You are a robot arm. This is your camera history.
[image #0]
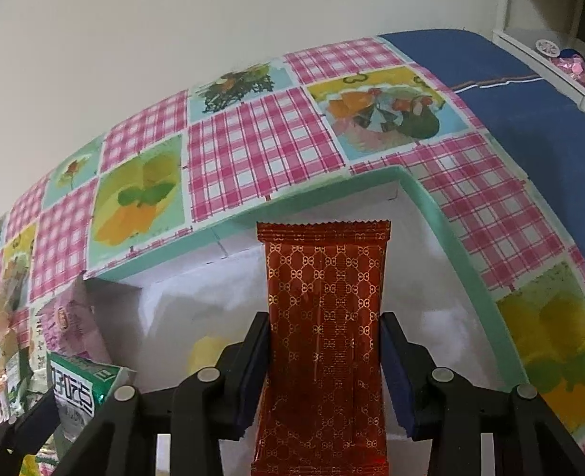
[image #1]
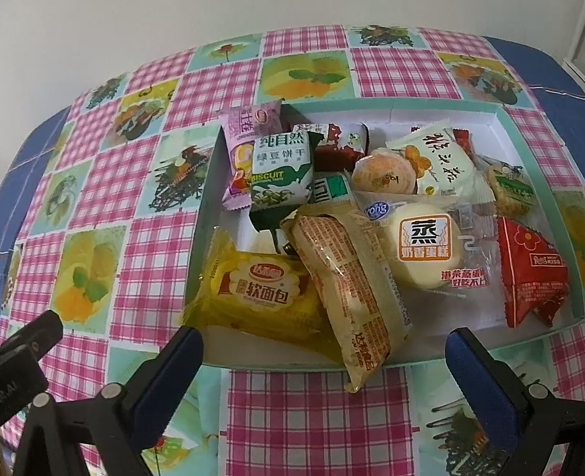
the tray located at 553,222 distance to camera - 171 millimetres
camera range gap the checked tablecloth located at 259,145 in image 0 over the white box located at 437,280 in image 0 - 85 millimetres
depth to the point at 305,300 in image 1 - 166 millimetres
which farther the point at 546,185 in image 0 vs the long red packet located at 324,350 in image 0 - The point at 546,185 in image 0
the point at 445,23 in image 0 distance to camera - 311 millimetres
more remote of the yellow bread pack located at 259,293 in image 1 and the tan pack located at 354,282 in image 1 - The yellow bread pack
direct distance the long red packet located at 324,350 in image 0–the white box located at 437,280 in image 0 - 82 millimetres
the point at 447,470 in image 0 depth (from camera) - 40 millimetres
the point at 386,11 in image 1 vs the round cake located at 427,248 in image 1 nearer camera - The round cake located at 427,248 in image 1
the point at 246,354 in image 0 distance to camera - 92 millimetres
